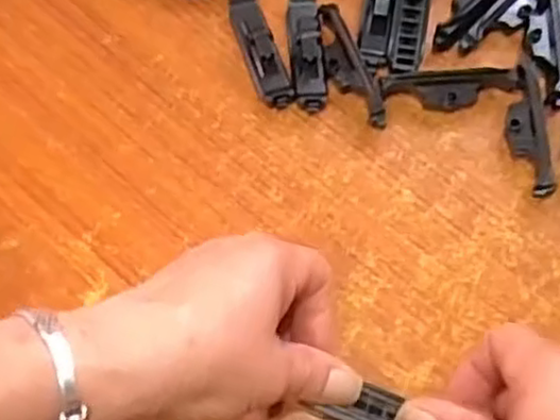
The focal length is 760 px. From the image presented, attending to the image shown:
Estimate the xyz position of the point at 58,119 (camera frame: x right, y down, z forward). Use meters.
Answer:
(-0.123, -0.050, 0.421)

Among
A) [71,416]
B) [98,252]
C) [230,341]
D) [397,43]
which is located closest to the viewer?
[71,416]

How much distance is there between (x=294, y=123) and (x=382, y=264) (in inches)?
3.65

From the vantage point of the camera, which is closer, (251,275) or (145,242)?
(251,275)

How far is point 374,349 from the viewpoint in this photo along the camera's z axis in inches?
14.69

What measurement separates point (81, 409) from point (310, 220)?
0.18m

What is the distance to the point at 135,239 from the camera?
1.291ft

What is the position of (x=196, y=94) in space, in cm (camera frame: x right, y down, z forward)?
(-4.7, -6.5, 42.9)

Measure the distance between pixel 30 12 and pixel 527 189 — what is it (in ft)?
0.98

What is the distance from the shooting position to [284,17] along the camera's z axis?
447mm

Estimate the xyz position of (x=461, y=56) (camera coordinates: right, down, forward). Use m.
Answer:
(0.105, -0.088, 0.442)

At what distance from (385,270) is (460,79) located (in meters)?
0.12

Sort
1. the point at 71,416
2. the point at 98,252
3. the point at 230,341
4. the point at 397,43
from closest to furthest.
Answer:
the point at 71,416
the point at 230,341
the point at 98,252
the point at 397,43

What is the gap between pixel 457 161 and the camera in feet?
1.36

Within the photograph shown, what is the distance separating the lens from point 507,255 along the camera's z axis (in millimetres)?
394

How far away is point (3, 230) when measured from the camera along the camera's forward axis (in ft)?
1.29

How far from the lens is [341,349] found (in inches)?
14.65

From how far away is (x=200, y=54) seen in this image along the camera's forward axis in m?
0.44

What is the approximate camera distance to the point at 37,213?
396mm

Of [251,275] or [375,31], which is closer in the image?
[251,275]

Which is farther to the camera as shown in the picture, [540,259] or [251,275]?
[540,259]
